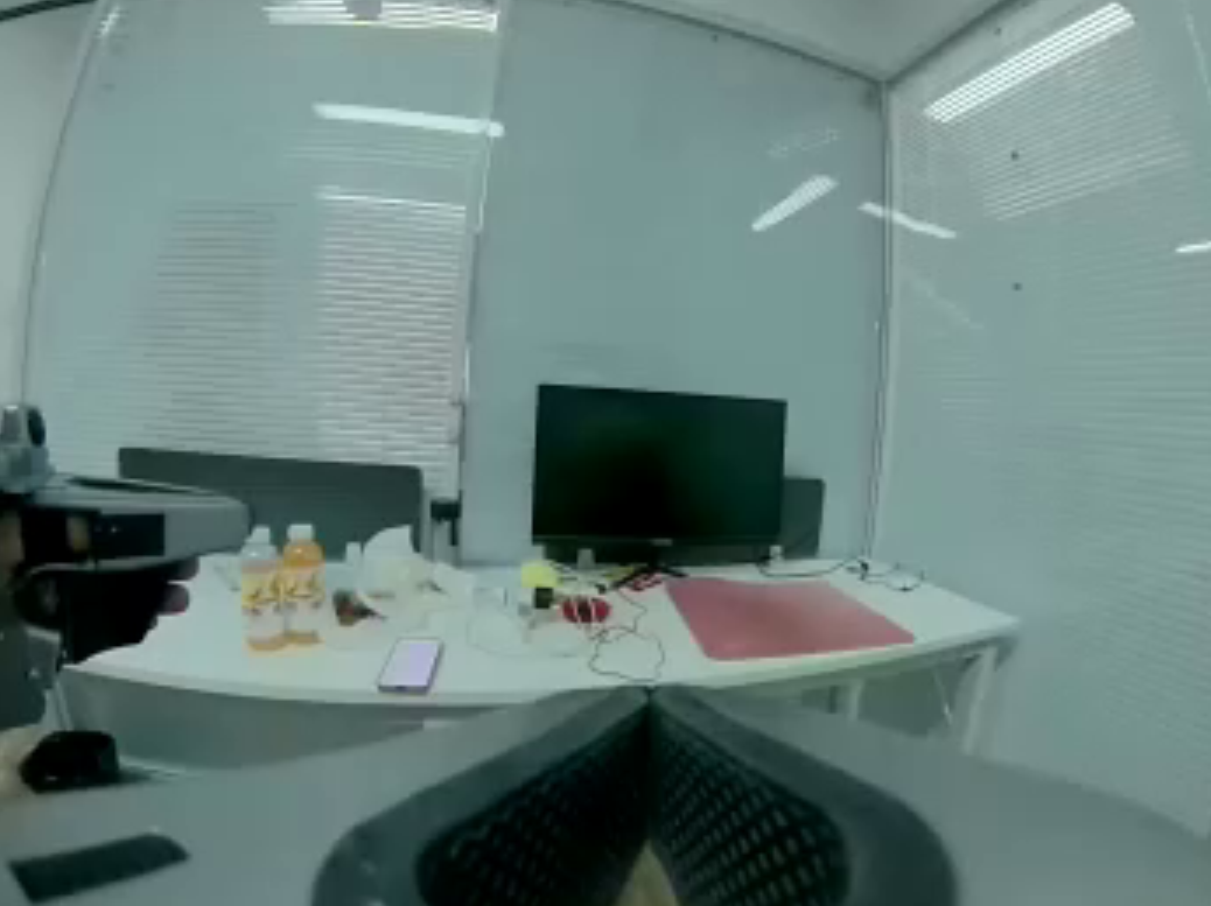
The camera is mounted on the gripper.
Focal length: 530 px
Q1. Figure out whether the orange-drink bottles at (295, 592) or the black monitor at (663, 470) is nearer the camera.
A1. The orange-drink bottles

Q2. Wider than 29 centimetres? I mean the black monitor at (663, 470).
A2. Yes

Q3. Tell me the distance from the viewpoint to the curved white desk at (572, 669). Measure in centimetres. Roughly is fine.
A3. 82 centimetres

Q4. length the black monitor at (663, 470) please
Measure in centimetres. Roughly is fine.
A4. 62 centimetres

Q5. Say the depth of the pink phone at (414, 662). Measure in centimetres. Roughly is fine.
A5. 76 centimetres

